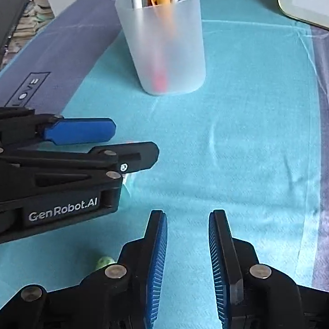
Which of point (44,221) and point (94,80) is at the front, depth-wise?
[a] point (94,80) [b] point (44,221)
[b] point (44,221)
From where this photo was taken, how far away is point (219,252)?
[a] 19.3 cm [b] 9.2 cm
[b] 9.2 cm
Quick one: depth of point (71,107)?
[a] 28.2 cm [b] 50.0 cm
[a] 28.2 cm
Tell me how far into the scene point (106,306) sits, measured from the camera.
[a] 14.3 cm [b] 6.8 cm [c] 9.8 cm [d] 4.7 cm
[b] 6.8 cm
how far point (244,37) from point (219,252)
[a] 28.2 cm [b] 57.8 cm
[a] 28.2 cm
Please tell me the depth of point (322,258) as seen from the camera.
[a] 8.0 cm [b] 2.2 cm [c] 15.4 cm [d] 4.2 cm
[c] 15.4 cm
